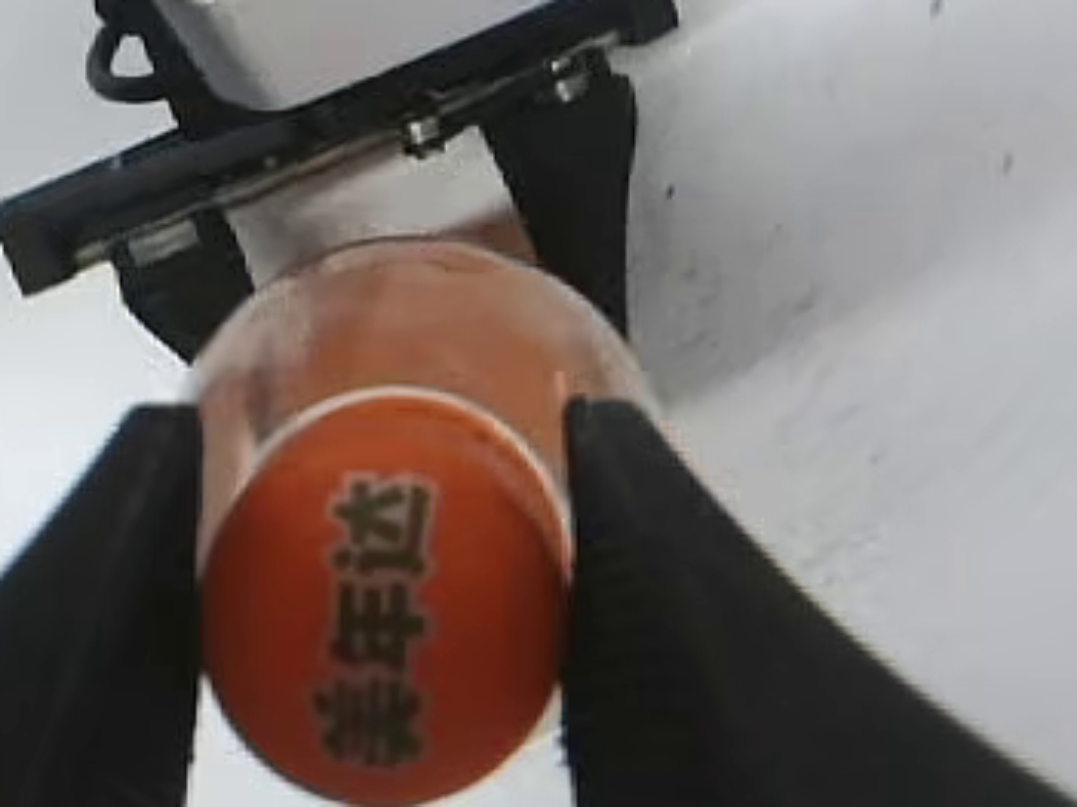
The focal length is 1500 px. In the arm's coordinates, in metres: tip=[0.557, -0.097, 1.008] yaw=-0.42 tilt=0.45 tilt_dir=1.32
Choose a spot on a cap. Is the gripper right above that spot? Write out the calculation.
Cap: at (382, 593)
Going straight down, the gripper lands at: (388, 532)
Offset right in the picture ≈ 0.000 m
Offset up in the picture ≈ -0.002 m
Picture right, in the arm's axes = (cos(yaw), sin(yaw)) = (cos(-0.42), sin(-0.42)) = (0.913, -0.408)
Picture up, in the arm's axes = (-sin(yaw), cos(yaw)) = (0.408, 0.913)
Move = offset right × picture right + offset up × picture up = 0.000 × (0.913, -0.408) + (-0.002) × (0.408, 0.913) = (-0.001, -0.002) m
Goal = tip + move = (0.557, -0.097) + (-0.001, -0.002) = (0.556, -0.099) m
Distance to move = √((-0.001)² + (-0.002)²) = 0.002 m
Lined up (within 0.02 m)? 0.002 < 0.02, so yes
